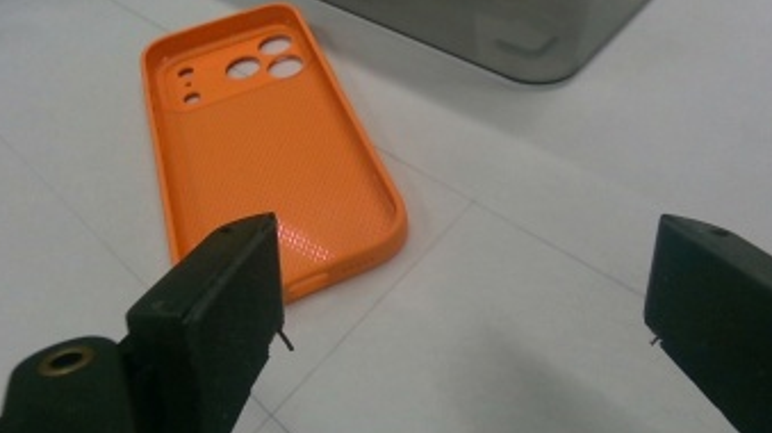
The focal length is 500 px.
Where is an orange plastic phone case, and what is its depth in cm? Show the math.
Position in the image: (263, 146)
Endpoints: (162, 194), (355, 119)
Apparent size = √((355 − 162)² + (194 − 119)²) = 207 px
Real size ≈ 7.7 cm
Distance from the camera = focal length × real size / apparent size = 500 × 7.7 / 207 = 18.6 cm
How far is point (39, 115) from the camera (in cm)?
22.9
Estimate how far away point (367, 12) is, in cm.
24.3
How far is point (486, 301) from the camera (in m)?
0.151
